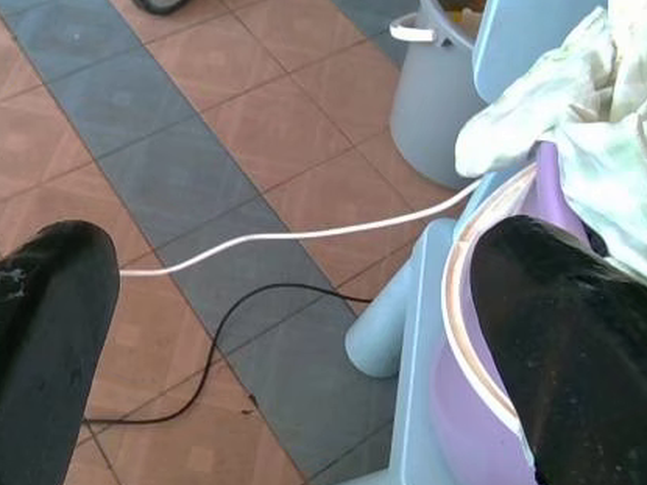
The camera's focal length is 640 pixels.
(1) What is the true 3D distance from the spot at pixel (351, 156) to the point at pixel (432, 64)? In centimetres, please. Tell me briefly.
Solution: 21.6 cm
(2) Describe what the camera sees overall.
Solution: The camera looks down at a tiled floor in orange-brown and blue-grey, with two black gripper fingers at the edges. On the right are a light blue plastic piece of furniture, a purple container and a pale patterned cloth, with a grey bucket behind them. A white cord and a black cord run across the view.
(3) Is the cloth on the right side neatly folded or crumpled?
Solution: Crumpled
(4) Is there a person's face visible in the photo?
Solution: No, there isn't.
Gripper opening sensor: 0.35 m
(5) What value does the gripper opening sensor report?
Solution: The gripper opening sensor reports 0.35 m.
